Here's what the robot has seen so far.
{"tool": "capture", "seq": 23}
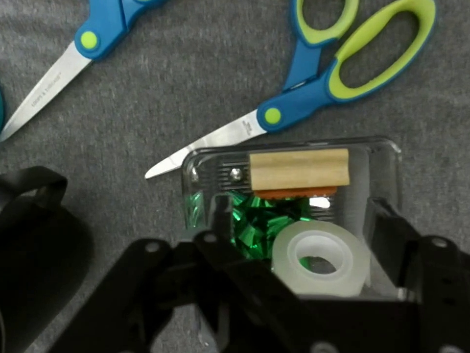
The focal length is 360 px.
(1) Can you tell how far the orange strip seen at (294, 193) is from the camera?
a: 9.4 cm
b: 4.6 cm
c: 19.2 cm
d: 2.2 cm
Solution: c
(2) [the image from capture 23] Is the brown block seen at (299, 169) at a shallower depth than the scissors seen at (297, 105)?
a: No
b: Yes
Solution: b
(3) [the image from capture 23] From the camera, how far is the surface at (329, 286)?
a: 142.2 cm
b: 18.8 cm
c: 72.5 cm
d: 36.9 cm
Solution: b
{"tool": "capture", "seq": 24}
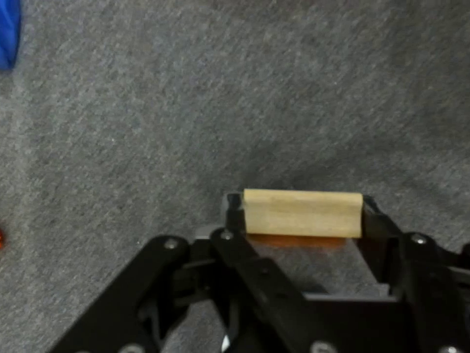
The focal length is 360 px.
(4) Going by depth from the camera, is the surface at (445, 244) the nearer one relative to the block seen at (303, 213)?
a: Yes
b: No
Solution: b
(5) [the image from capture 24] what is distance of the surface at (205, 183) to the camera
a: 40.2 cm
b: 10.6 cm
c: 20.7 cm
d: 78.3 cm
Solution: c
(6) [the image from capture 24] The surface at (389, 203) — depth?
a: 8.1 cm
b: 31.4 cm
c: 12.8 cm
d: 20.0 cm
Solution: d
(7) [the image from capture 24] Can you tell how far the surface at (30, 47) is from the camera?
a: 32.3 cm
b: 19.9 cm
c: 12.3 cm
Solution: b
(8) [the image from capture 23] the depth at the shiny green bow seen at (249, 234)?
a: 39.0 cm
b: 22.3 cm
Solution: b
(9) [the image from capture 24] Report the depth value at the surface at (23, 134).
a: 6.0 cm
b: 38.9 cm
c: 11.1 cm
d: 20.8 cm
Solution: d
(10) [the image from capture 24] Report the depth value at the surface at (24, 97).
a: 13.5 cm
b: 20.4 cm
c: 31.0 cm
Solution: b
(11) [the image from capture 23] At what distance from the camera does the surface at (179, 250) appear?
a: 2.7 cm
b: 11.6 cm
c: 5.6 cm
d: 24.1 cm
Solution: b
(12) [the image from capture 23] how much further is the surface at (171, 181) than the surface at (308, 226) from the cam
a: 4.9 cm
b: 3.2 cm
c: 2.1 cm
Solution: b
